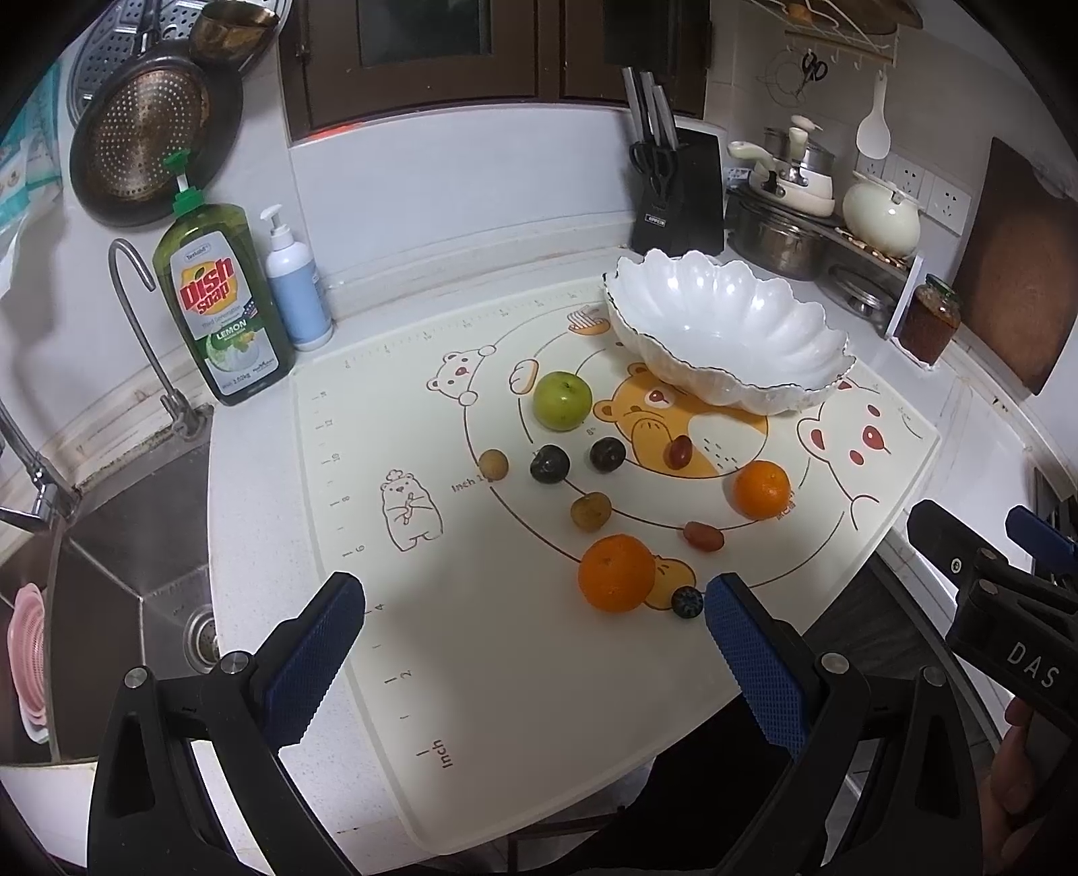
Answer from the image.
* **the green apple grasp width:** 0.05 m
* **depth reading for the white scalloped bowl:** 0.45 m
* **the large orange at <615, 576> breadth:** 0.05 m
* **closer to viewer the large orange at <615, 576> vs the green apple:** the large orange
